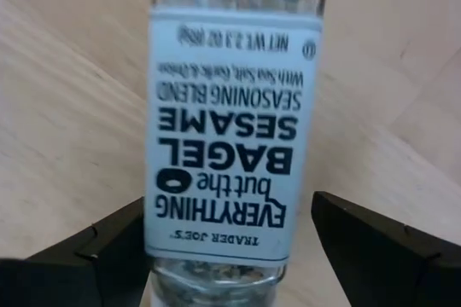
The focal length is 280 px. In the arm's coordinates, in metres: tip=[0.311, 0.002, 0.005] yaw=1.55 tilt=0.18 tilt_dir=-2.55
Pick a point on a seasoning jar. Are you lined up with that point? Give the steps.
Seasoning jar: pixel (194, 282)
Spot straight below the gripper: (236, 202)
Gap right in the picture ≈ -0.012 m
Gap up in the picture ≈ -0.012 m
Picture right, in the arm's axes = (cos(yaw), sin(yaw)) = (cos(1.55), sin(1.55)) = (0.021, 1.000)
Picture up, in the arm's axes = (-sin(yaw), cos(yaw)) = (-1.000, 0.021)
Move = gap right × picture right + gap up × picture up = -0.012 × (0.021, 1.000) + (-0.012) × (-1.000, 0.021) = (0.012, -0.012) m
New position = tip + move = (0.311, 0.002) + (0.012, -0.012) = (0.323, -0.010) m
Distance to move = √(0.012² + (-0.012)²) = 0.017 m
Lined up (within 0.02 m)? 0.017 < 0.02, so yes
